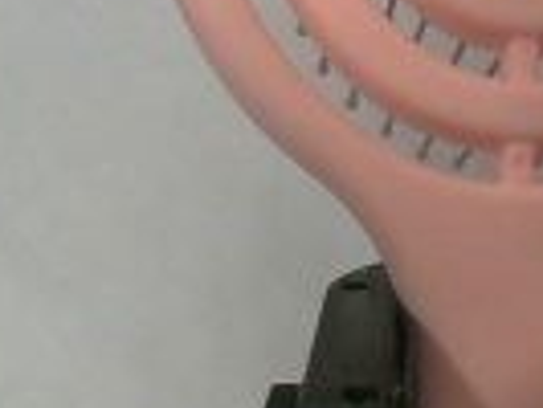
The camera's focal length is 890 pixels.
[INFO] pixel (173, 365) depth (from camera): 0.166 m
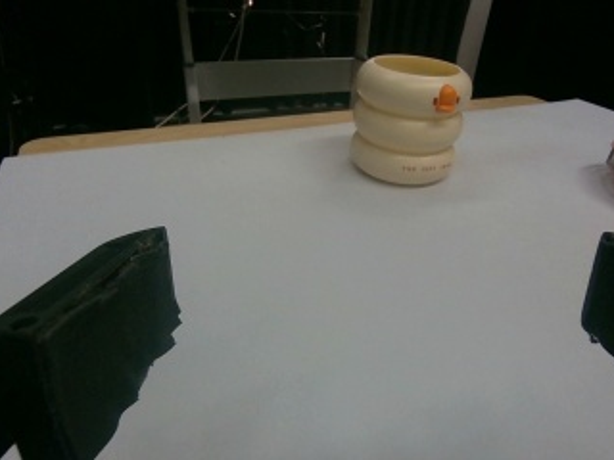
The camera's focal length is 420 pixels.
[INFO] the cup at (409, 117) depth (from camera): 0.345 m
